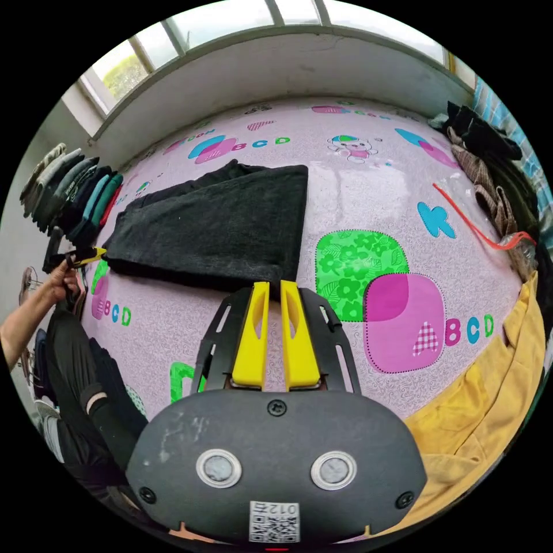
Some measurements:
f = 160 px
how far away is the pink cartoon-print mat at (369, 190) from the camera in this shot
=> Around 30.4 centimetres.
I'd like the distance from the camera to the spot at pixel (227, 151).
=> Somewhere near 45.7 centimetres.
What is the depth value of the spot at pixel (340, 261)?
=> Its depth is about 26.7 centimetres.
the depth at the spot at pixel (180, 162)?
=> Its depth is about 52.3 centimetres.
Camera-to-spot at pixel (340, 201) range?
=> The spot at pixel (340, 201) sits about 30.6 centimetres away.
